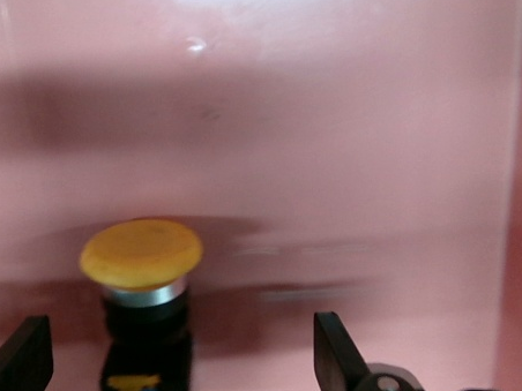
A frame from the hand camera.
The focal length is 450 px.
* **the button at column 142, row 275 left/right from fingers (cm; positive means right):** -1.1
